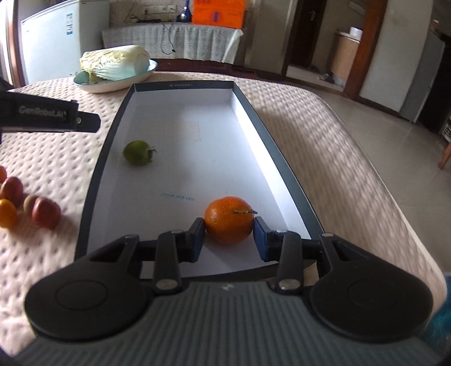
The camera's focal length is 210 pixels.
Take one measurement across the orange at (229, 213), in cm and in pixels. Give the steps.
Real size ≈ 3.3 cm
Edge pixels: (222, 244), (234, 196)
Apparent size = √((234 − 222)² + (244 − 196)²) = 49 px
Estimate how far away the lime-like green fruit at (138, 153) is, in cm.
22.5
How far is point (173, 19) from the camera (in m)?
1.609
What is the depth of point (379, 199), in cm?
22.9
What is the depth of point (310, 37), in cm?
263.0
